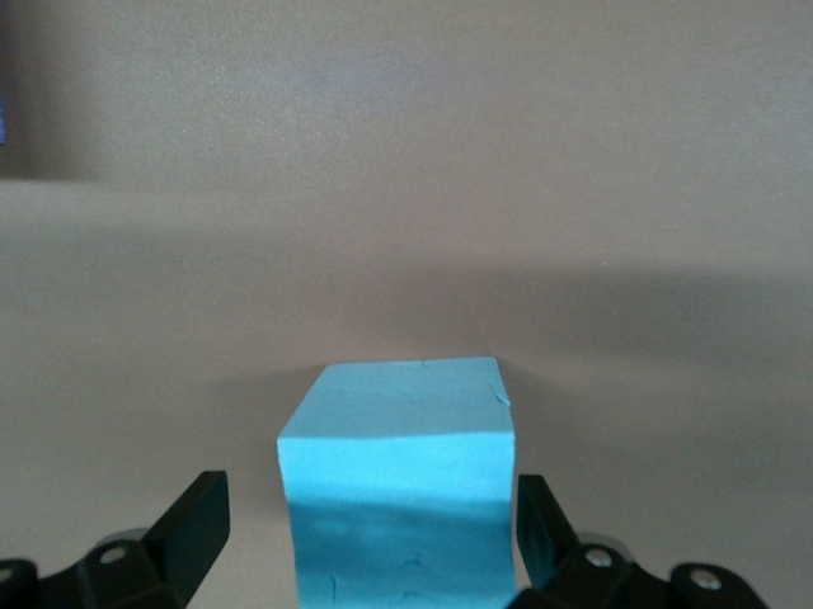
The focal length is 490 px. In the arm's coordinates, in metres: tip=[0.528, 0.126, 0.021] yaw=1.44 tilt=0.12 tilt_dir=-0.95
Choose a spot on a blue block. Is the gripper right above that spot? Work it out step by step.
Blue block: pixel (400, 489)
Spot straight below the gripper: (377, 485)
Gap right in the image ≈ 0.011 m
Gap up in the image ≈ 0.020 m
Image right, in the arm's axes = (cos(yaw), sin(yaw)) = (cos(1.44), sin(1.44)) = (0.130, 0.991)
Image up, in the arm's axes = (-sin(yaw), cos(yaw)) = (-0.991, 0.130)
Move = gap right · image right + gap up · image up = 0.011 · (0.130, 0.991) + 0.020 · (-0.991, 0.130) = (-0.018, 0.014) m
Goal = tip + move = (0.528, 0.126) + (-0.018, 0.014) = (0.510, 0.140) m
Length of the move = √((-0.018)² + 0.014²) = 0.023 m
Lined up (within 0.02 m)? 0.023 ≥ 0.02, so no
